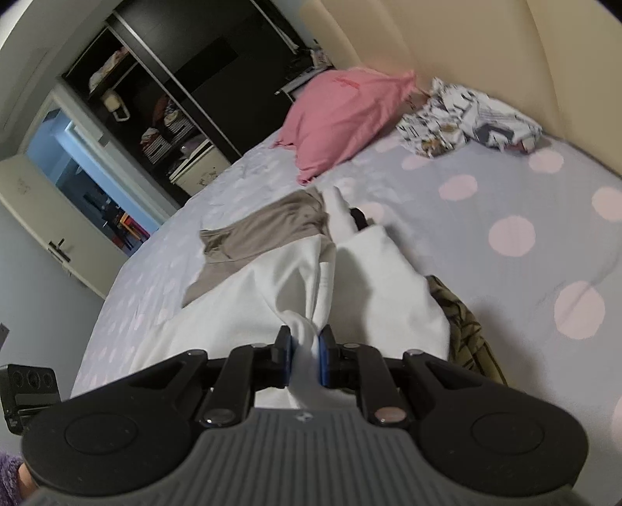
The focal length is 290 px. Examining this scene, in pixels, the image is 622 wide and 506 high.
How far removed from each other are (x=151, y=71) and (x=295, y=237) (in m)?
2.502

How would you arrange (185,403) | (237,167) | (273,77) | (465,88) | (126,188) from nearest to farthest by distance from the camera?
(185,403) → (465,88) → (237,167) → (273,77) → (126,188)

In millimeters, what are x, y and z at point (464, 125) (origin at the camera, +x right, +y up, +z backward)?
(307, 275, -469)

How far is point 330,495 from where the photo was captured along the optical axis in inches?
1.40

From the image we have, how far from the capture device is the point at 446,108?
512 millimetres

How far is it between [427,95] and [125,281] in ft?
5.376

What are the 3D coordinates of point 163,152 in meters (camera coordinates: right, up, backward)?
(-1.382, 1.072, -2.396)

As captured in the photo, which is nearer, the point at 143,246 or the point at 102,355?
the point at 102,355

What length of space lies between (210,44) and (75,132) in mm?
2576

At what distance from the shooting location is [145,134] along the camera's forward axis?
2306 millimetres

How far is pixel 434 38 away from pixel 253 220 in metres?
0.581

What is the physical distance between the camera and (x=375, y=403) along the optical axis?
0.062 m

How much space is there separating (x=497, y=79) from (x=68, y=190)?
4.994m

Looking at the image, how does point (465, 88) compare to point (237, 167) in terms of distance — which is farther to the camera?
point (237, 167)

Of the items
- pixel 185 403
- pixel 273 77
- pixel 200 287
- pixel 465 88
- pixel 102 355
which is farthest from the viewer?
pixel 273 77

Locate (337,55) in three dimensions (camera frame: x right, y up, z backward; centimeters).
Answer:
(14.3, 103.2, -116.6)

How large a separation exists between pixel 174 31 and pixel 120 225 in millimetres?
3054

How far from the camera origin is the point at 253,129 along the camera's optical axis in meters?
2.259

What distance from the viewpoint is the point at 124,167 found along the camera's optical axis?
2198 millimetres

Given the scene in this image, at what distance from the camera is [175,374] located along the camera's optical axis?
7.4cm

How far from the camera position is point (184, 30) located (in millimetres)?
1627

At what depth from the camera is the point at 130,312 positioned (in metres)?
1.022

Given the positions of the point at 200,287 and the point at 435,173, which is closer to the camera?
the point at 200,287
